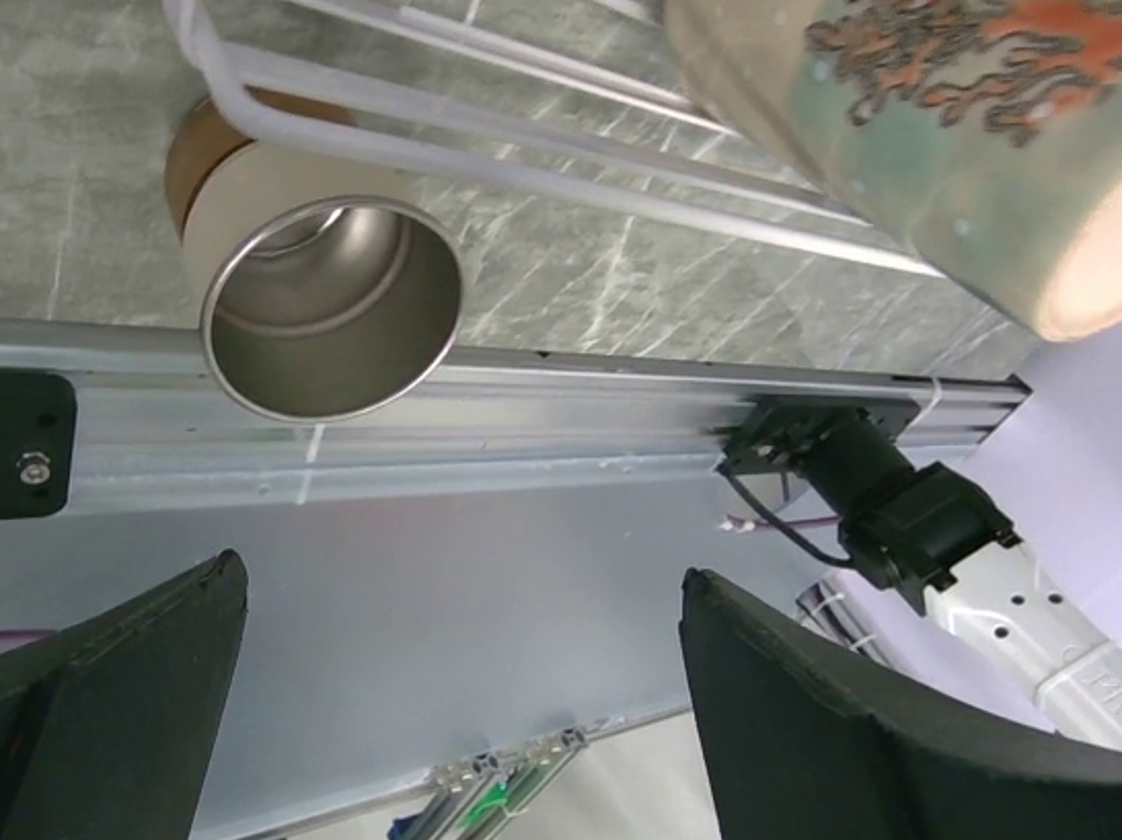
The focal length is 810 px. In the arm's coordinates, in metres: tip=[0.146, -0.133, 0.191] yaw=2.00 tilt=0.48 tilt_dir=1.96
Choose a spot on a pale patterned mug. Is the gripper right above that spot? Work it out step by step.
Pale patterned mug: at (979, 118)
Where the gripper would land: (211, 128)
Gap right in the picture ≈ 0.130 m
Gap up in the picture ≈ 0.047 m
Picture right, in the arm's axes = (cos(yaw), sin(yaw)) = (cos(2.00), sin(2.00)) = (-0.416, 0.909)
Picture up, in the arm's axes = (-sin(yaw), cos(yaw)) = (-0.909, -0.416)
Move = gap right × picture right + gap up × picture up = 0.130 × (-0.416, 0.909) + 0.047 × (-0.909, -0.416) = (-0.097, 0.099) m
Goal = tip + move = (0.146, -0.133) + (-0.097, 0.099) = (0.049, -0.034) m
Distance to move = √((-0.097)² + 0.099²) = 0.139 m
Lined up (within 0.02 m)? 0.139 ≥ 0.02, so no
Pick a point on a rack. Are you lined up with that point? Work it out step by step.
Rack: at (231, 66)
Where the gripper would land: (211, 128)
Gap right in the picture ≈ -0.009 m, ignoring height (the point only appears right of the landing spot because of the viewpoint)
Gap up in the picture ≈ 0.071 m
Picture right, in the arm's axes = (cos(yaw), sin(yaw)) = (cos(2.00), sin(2.00)) = (-0.416, 0.909)
Picture up, in the arm's axes = (-sin(yaw), cos(yaw)) = (-0.909, -0.416)
Move = gap right × picture right + gap up × picture up = -0.009 × (-0.416, 0.909) + 0.071 × (-0.909, -0.416) = (-0.061, -0.038) m
Goal = tip + move = (0.146, -0.133) + (-0.061, -0.038) = (0.085, -0.171) m
Distance to move = √((-0.061)² + (-0.038)²) = 0.072 m
Lined up (within 0.02 m)? 0.072 ≥ 0.02, so no
